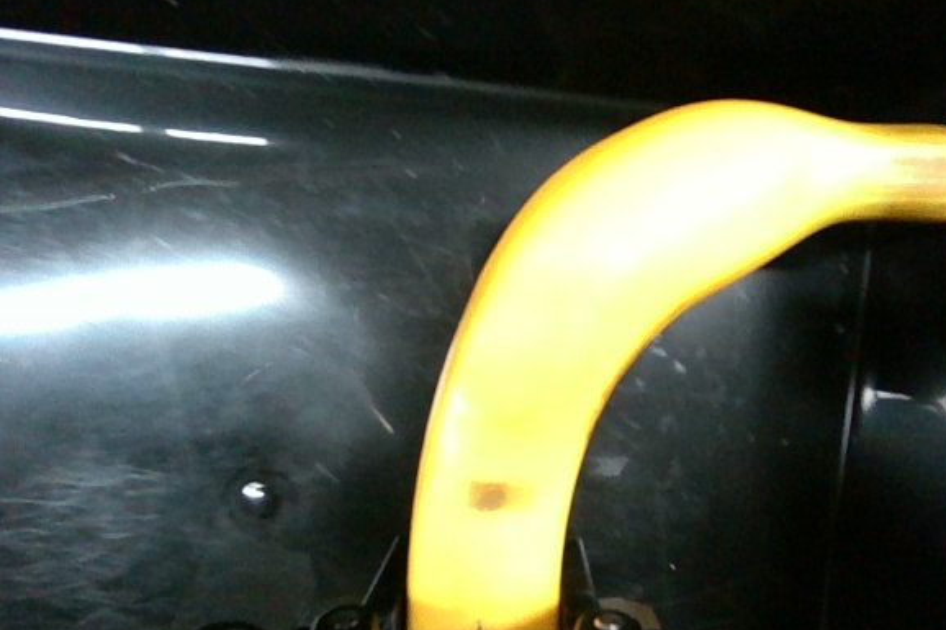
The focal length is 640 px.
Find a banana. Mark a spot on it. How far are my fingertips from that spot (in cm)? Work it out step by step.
Where the fingertips would meet: pixel (489, 595), depth ≈ 16.4 cm
Banana: pixel (693, 197), depth ≈ 12.2 cm
Forward = object depth − fingertip depth = 12.2 − 16.4 = -4.2 cm
Right of the fingertips ≈ 4.2 cm
Down from the fingertips ≈ -9.3 cm
Total distance = √(forward² + right² + down²) = √((-4.2)² + 4.2² + (-9.3)²) = 11.0 cm
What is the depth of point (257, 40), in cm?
15.2
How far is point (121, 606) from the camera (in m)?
0.163
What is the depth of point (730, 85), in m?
0.170
